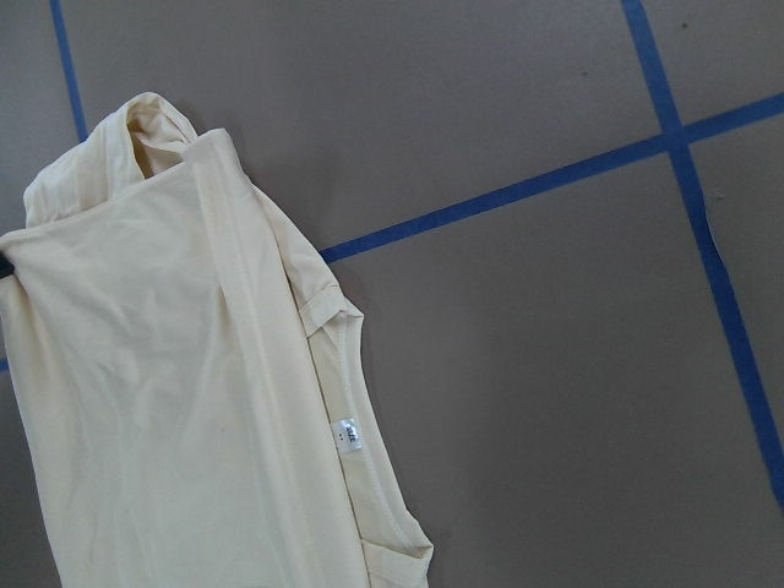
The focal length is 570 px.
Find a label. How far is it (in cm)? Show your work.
Position in the image: (344, 429)
Opposite edges: (343, 420), (350, 451)
Size in the image = √((350 − 343)² + (451 − 420)²) = 32 px
True size ≈ 2.0 cm
Distance = focal length × true size ÷ size in the image = 570 × 2.0 ÷ 32 = 35.6 cm
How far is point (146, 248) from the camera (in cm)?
41.5
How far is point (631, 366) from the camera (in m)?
0.311
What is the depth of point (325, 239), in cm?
37.6
